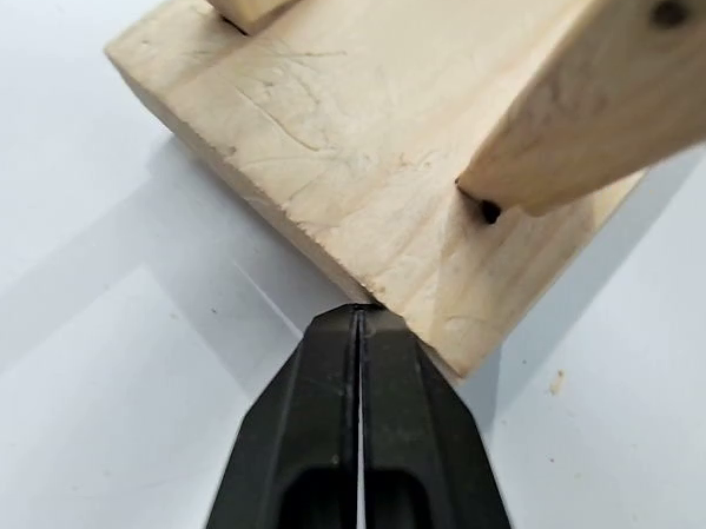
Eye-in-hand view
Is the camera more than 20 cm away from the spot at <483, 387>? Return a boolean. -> false
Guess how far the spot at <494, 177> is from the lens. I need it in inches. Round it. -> Maybe 3 in.
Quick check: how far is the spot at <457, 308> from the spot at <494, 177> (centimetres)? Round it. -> Around 3 cm, point to point.
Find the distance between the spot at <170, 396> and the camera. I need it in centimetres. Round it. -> The spot at <170, 396> sits about 12 cm away.
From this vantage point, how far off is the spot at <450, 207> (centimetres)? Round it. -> Estimated at 10 cm.
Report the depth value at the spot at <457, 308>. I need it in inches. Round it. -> The spot at <457, 308> sits about 4 in away.
